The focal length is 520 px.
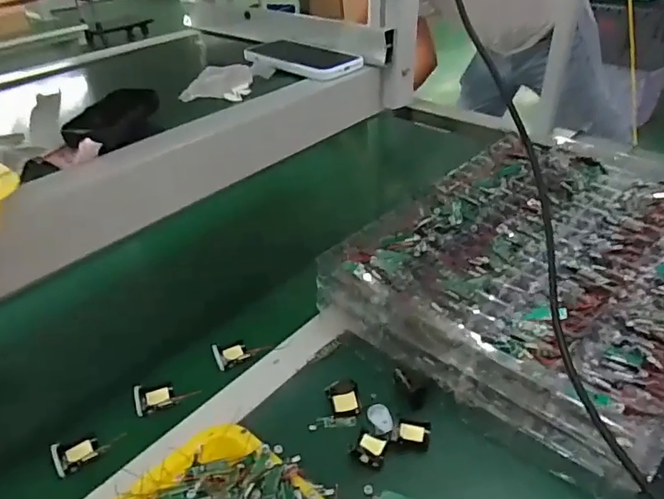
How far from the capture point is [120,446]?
0.57m

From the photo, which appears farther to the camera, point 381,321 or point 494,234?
point 494,234

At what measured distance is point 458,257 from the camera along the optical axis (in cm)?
65.3

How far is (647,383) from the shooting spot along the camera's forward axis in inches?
18.96

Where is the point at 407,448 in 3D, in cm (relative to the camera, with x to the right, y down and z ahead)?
(7.9, 20.6, 54.3)

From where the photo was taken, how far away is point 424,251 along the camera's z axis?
0.66m

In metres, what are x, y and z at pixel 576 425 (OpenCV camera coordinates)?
(0.225, 0.163, 0.485)

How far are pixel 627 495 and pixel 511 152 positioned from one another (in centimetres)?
55.3

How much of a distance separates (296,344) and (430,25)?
139.9 cm

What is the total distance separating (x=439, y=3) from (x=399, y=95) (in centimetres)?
102.5

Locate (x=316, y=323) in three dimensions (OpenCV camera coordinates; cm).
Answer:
(-2.0, 9.7, 68.2)

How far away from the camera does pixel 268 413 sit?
0.58m

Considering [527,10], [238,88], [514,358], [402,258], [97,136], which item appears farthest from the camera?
[527,10]

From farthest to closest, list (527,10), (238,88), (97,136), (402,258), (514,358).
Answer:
(527,10), (402,258), (238,88), (514,358), (97,136)

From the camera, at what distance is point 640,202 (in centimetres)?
74.1

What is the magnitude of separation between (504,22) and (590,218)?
980 mm

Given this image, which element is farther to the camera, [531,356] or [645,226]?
[645,226]

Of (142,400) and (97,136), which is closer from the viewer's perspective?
(97,136)

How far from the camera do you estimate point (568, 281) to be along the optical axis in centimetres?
61.2

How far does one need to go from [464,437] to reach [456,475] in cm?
4.0

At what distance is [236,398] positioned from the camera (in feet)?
1.98

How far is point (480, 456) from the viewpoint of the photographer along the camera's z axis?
1.803ft

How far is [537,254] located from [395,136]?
785mm
